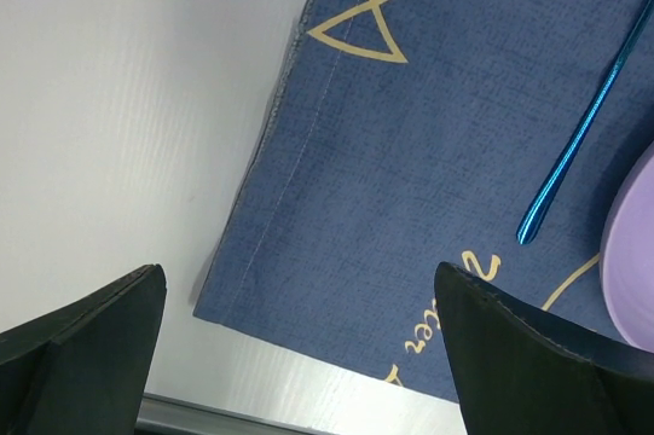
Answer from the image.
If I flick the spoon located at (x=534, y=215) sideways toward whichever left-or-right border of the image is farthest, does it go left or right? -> left
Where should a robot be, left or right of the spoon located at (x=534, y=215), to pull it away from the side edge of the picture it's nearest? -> left
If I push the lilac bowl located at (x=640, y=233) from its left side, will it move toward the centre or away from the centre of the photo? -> away from the centre
